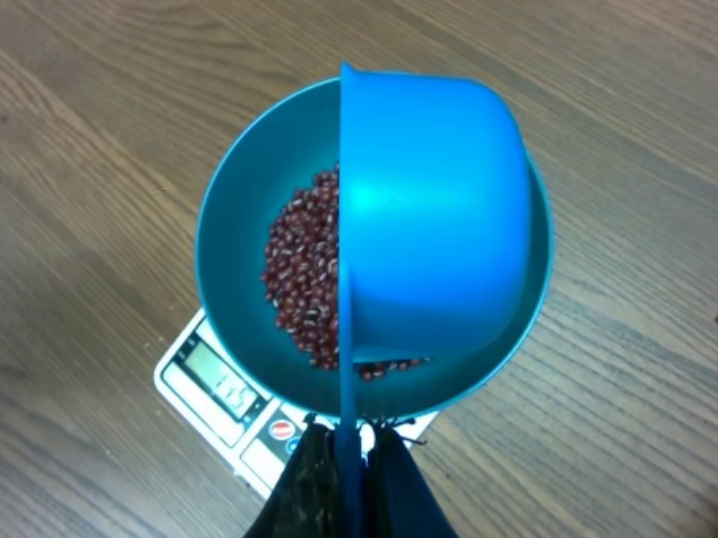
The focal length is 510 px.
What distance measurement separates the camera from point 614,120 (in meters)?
0.336

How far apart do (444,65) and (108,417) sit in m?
0.336

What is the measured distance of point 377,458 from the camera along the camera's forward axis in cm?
7.7

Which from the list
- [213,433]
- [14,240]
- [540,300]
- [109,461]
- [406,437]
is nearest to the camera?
[540,300]

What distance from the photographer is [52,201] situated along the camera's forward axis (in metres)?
0.385

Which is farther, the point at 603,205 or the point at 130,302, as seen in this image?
the point at 130,302

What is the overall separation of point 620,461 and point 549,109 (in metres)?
0.227

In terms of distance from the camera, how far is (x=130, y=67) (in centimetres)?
40.0

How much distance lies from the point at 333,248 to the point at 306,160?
0.055 meters

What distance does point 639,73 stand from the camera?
34.0cm

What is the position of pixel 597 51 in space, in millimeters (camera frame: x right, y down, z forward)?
(165, -151, 348)

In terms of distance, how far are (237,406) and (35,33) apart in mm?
354

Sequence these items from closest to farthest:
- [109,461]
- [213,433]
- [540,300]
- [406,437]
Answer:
[540,300] < [406,437] < [213,433] < [109,461]

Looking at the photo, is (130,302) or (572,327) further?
(130,302)

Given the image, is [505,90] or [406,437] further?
[505,90]

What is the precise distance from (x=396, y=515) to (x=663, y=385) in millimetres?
297

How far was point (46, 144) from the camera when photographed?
0.397 metres

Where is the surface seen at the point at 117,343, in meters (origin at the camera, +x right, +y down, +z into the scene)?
(-0.166, 0.051, 0.354)

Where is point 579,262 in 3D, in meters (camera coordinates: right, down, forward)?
(0.139, -0.004, 0.320)

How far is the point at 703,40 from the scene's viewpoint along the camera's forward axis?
338 mm

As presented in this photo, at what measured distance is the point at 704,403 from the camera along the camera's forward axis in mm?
293

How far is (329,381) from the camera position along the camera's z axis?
0.870 feet

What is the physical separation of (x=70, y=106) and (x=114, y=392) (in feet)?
0.741
